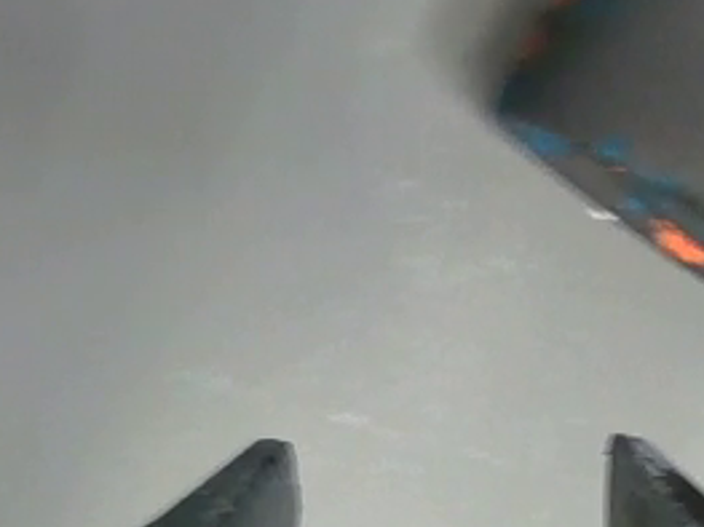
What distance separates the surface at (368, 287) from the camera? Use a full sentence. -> From the lens, the surface at (368, 287) is about 22.7 cm away.
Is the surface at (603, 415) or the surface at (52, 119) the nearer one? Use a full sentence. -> Between the surface at (603, 415) and the surface at (52, 119), the one more in the foreground is the surface at (52, 119).
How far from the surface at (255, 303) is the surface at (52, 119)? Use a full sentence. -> The distance from the surface at (52, 119) to the surface at (255, 303) is 5.4 cm.
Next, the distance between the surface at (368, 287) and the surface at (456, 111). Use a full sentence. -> The Euclidean distance from the surface at (368, 287) to the surface at (456, 111) measures 4.2 cm.
